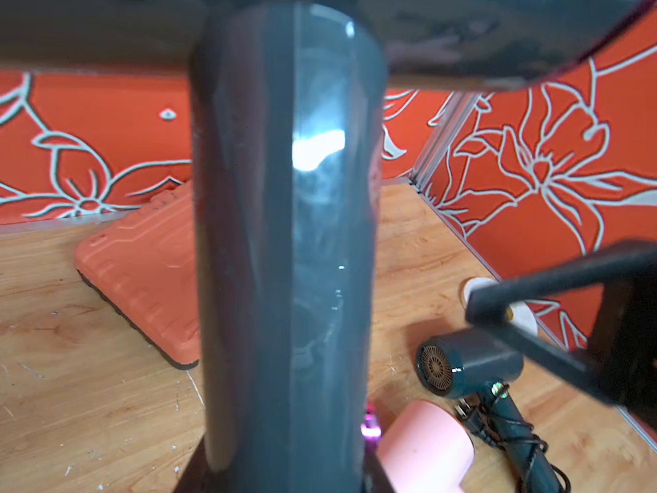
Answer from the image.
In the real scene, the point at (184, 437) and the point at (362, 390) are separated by 33.7 cm, point to point.
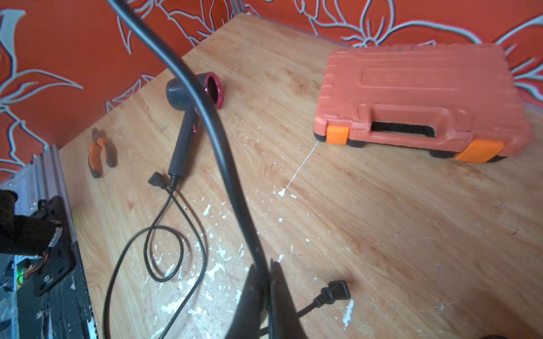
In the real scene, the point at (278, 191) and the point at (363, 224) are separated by 13.9 cm, point to point.
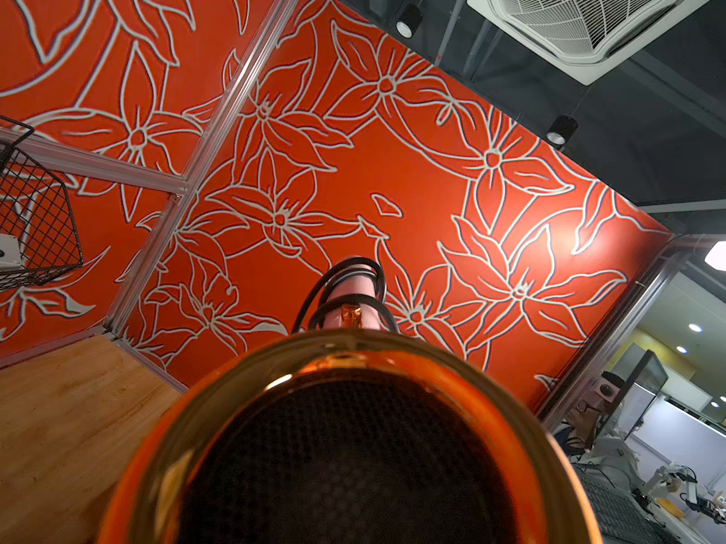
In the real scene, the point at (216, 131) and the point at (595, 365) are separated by 102.3 cm, point to point.
